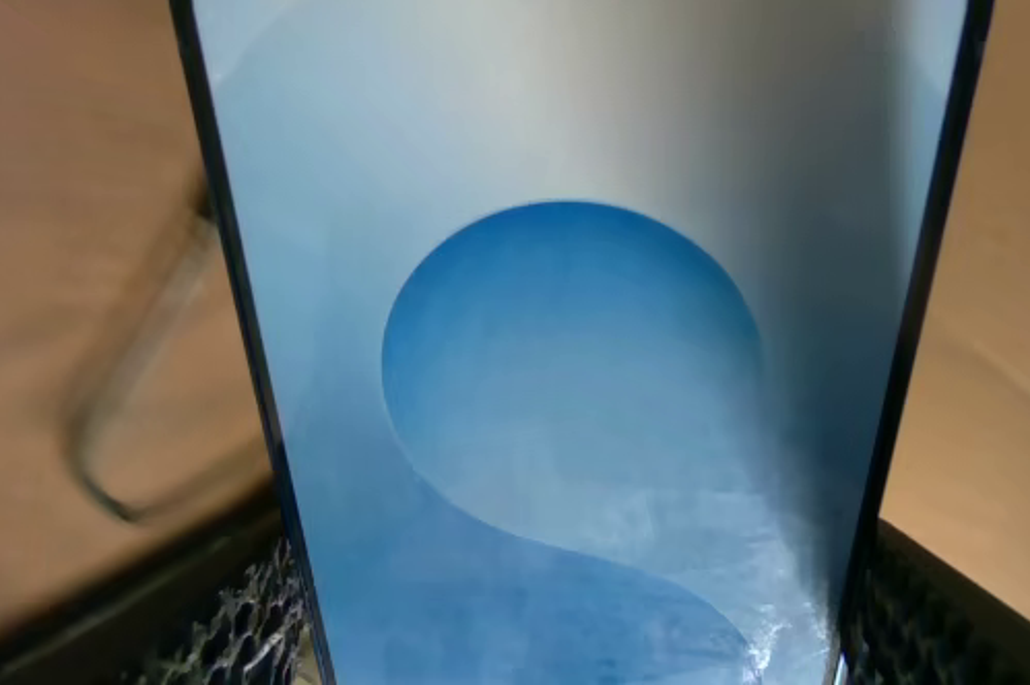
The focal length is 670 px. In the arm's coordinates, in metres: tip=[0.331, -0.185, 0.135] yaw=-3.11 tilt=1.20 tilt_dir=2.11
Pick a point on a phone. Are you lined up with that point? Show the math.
Phone: at (581, 155)
Going straight down, the gripper lands at: (576, 551)
Gap right in the picture ≈ 0.035 m
Gap up in the picture ≈ 0.032 m
Picture right, in the arm's axes = (cos(yaw), sin(yaw)) = (cos(-3.11), sin(-3.11)) = (-1.000, -0.032)
Picture up, in the arm's axes = (-sin(yaw), cos(yaw)) = (0.032, -1.000)
Move = gap right · picture right + gap up · picture up = 0.035 · (-1.000, -0.032) + 0.032 · (0.032, -1.000) = (-0.034, -0.033) m
Goal = tip + move = (0.331, -0.185) + (-0.034, -0.033) = (0.297, -0.218) m
Length of the move = √((-0.034)² + (-0.033)²) = 0.047 m
Lined up (within 0.02 m)? 0.047 ≥ 0.02, so no
